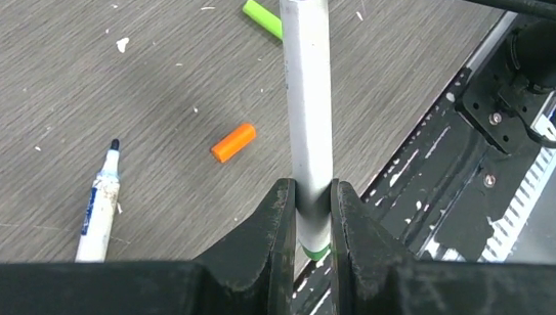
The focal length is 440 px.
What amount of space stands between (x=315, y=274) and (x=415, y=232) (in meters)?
0.087

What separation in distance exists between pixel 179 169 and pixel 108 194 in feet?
0.153

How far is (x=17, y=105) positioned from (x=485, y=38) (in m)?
0.378

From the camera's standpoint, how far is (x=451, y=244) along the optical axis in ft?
1.117

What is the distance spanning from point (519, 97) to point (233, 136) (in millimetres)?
264

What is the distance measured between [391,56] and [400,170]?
9.5cm

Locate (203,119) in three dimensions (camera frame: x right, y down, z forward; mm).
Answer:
(-49, -26, 302)

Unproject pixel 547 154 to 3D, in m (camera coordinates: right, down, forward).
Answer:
(0.250, -0.002, 0.390)

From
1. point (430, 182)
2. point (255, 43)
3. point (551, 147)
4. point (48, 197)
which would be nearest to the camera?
point (48, 197)

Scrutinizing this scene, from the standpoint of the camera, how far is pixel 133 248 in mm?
275

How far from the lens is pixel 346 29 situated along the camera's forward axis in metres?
0.350

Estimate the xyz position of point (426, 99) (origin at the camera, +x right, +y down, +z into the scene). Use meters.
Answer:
(0.125, -0.049, 0.362)

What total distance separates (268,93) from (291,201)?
0.205 meters

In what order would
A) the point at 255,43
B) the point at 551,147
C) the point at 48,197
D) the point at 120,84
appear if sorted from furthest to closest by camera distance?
the point at 551,147, the point at 255,43, the point at 120,84, the point at 48,197

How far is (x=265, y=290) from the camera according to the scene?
2.70 inches

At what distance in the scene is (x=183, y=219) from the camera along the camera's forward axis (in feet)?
0.941

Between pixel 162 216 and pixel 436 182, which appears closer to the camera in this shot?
pixel 162 216

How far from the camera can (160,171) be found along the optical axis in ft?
0.944

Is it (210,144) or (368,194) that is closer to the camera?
(210,144)

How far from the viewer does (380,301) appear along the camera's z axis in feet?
0.141

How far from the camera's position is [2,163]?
263 millimetres

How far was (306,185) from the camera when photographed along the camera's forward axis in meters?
0.137

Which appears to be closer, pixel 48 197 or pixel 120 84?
pixel 48 197
